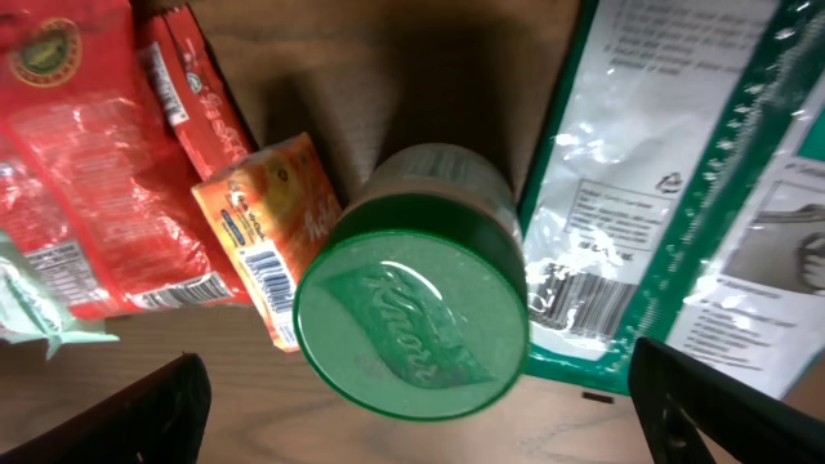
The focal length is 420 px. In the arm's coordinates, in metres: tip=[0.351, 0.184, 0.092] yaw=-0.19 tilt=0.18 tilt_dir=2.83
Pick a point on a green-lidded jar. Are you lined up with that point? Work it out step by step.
Green-lidded jar: pixel (410, 308)
Going straight down, the gripper lands at: (421, 331)
Gap right in the image: about -0.002 m
Gap up in the image: about 0.007 m
Image right, in the arm's axes = (cos(yaw), sin(yaw)) = (cos(-0.19), sin(-0.19)) = (0.982, -0.189)
Image up, in the arm's axes = (-sin(yaw), cos(yaw)) = (0.189, 0.982)
Move = gap right * image right + gap up * image up = -0.002 * (0.982, -0.189) + 0.007 * (0.189, 0.982) = (-0.001, 0.007) m
New position = tip + move = (0.351, 0.184) + (-0.001, 0.007) = (0.350, 0.191) m
Distance to move = sqrt((-0.001)^2 + 0.007^2) = 0.007 m
Lined up (within 0.02 m)? 0.007 < 0.02, so yes
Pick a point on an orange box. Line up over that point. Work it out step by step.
Orange box: pixel (267, 201)
Going straight down, the gripper lands at: (421, 331)
Gap right in the image: about -0.059 m
Gap up in the image: about 0.021 m
Image right, in the arm's axes = (cos(yaw), sin(yaw)) = (cos(-0.19), sin(-0.19)) = (0.982, -0.189)
Image up, in the arm's axes = (-sin(yaw), cos(yaw)) = (0.189, 0.982)
Move = gap right * image right + gap up * image up = -0.059 * (0.982, -0.189) + 0.021 * (0.189, 0.982) = (-0.054, 0.032) m
New position = tip + move = (0.351, 0.184) + (-0.054, 0.032) = (0.297, 0.216) m
Distance to move = sqrt((-0.054)^2 + 0.032^2) = 0.063 m
Already lined up (within 0.02 m)? 0.063 >= 0.02, so no
